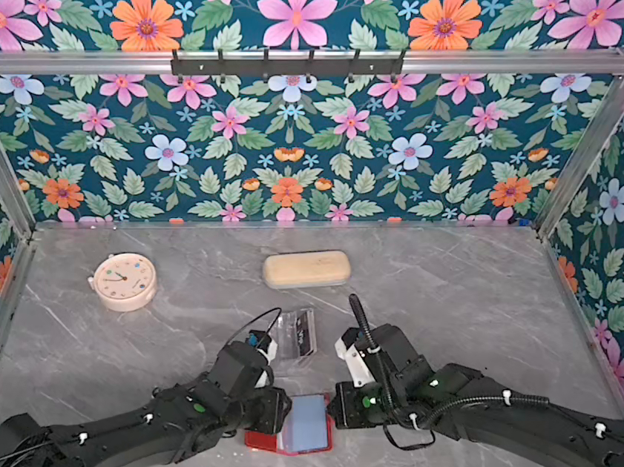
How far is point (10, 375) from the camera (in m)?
1.012
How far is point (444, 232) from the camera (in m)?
1.229
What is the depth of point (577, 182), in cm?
114.3
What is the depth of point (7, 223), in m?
1.227
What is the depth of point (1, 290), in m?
1.187
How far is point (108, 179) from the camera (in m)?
1.174
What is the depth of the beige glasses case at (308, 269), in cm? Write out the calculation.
Endpoints: (263, 269), (352, 269)
Actual size ≈ 18.0 cm
Apparent size = 352 − 263 = 89 px
Focal length ≈ 540 px
Depth = focal length × actual size ÷ apparent size = 540 × 18.0 ÷ 89 = 109.2 cm
